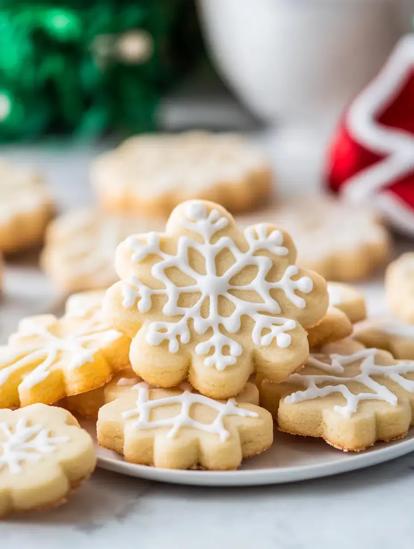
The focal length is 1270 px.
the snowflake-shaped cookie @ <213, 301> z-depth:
41.8 cm.
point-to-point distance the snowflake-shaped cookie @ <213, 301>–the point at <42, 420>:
6.8 cm.
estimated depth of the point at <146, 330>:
40.9 cm.
